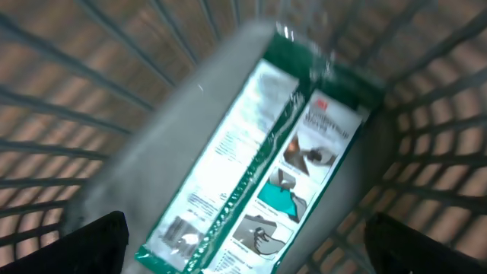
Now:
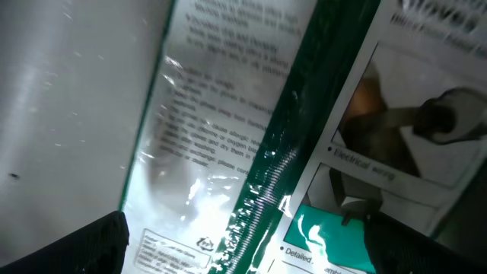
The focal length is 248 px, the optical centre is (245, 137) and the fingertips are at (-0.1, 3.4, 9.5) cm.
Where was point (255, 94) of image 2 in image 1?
[256, 137]
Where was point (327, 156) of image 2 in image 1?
[278, 163]
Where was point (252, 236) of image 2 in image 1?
[244, 194]
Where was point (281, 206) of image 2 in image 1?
[258, 182]
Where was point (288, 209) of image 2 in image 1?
[260, 184]
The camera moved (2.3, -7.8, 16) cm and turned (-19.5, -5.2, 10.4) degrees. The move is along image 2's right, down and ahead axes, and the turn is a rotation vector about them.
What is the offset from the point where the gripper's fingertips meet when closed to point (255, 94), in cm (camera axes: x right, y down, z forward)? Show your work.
In image 1: (256, 137)
Lens distortion: small
With the camera's turn undone = (256, 137) rotated by (19.5, 5.2, -10.4) degrees = (272, 45)
Shift in y = 45 - 94 = -49 px
Pixels from centre = 45 - 137 = -92 px
Depth = (focal length * move down - pixels from centre * move ahead) / shift = (248 * (-7.8) - (-92) * 16) / (-49) = (-1934.4 - (-1472)) / (-49) = -462.4 / (-49) = 9.4 cm
Right of the camera = (x - centre x) * depth / focal length = (255 - 245) * 9.4 / 248 = 0.4 cm
Down from the camera = (y - centre y) * depth / focal length = (94 - 137) * 9.4 / 248 = -1.6 cm
From the fingertips = (right, down, depth) - fingertips = (0.4, -1.6, 9.4) - (-0.1, 3.4, 9.5) = (0.5, -5.0, -0.1) cm
Is that point where the fingertips would close? no
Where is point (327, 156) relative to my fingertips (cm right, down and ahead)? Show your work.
In image 1: (278, 163)
Lens distortion: small
With the camera's turn undone = (278, 163) rotated by (19.5, 5.2, -10.4) degrees = (299, 69)
Shift in y = 69 - 156 = -87 px
Pixels from centre = 69 - 137 = -68 px
Depth = (focal length * move down - pixels from centre * move ahead) / shift = (248 * (-7.8) - (-68) * 16) / (-87) = (-1934.4 - (-1088)) / (-87) = -846.4 / (-87) = 9.7 cm
Right of the camera = (x - centre x) * depth / focal length = (327 - 245) * 9.7 / 248 = 3.2 cm
Down from the camera = (y - centre y) * depth / focal length = (156 - 137) * 9.7 / 248 = 0.7 cm
From the fingertips = (right, down, depth) - fingertips = (3.2, 0.7, 9.7) - (-0.1, 3.4, 9.5) = (3.3, -2.7, 0.2) cm
Is that point where the fingertips would close? no
